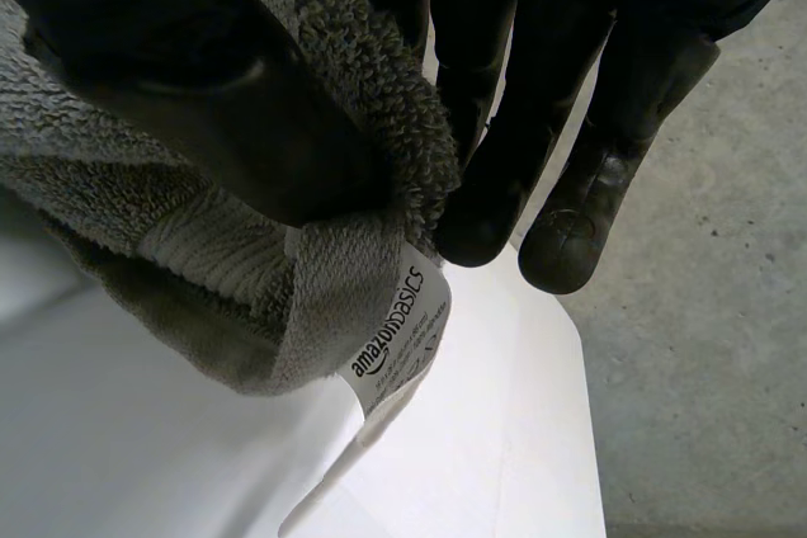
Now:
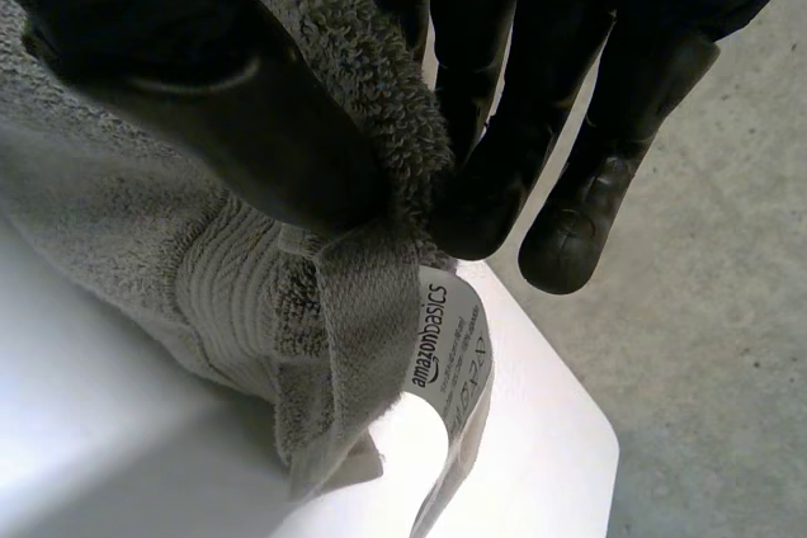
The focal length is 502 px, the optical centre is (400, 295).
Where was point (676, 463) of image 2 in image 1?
[633, 347]
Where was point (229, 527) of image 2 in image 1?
[171, 427]
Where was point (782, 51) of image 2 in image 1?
out of view
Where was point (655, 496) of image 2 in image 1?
[611, 384]
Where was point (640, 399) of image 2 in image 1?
[597, 283]
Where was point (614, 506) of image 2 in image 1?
hidden
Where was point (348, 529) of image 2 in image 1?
[349, 422]
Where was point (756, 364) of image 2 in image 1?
[714, 232]
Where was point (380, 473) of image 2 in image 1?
hidden
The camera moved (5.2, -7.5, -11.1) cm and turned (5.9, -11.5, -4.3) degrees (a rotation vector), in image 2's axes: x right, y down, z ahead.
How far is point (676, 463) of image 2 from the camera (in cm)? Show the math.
Match in image 1: (633, 347)
Lens distortion: small
Without the rotation = (633, 347) rotated by (-5.9, 11.5, 4.3) degrees = (769, 434)
Disparity in x = 769 − 676 = 93 px
Pixels from centre = 769 − 400 = 369 px
Depth = (focal length × move right − pixels from centre × move ahead) / disparity = (502 × 5.2 − 369 × (-11.1)) / 93 = (2610.4 − (-4095.9)) / 93 = 6706.3 / 93 = 72.1 cm
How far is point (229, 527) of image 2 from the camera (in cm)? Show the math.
Match in image 1: (171, 427)
Lens distortion: small
Without the rotation = (171, 427) rotated by (-5.9, 11.5, 4.3) degrees = (269, 459)
Disparity in y = 459 − 527 = -68 px
Pixels from centre = 459 − 295 = 164 px
Depth = (focal length × move down − pixels from centre × move ahead) / disparity = (502 × (-7.5) − 164 × (-11.1)) / (-68) = (-3765 − (-1820.4)) / (-68) = -1944.6 / (-68) = 28.6 cm
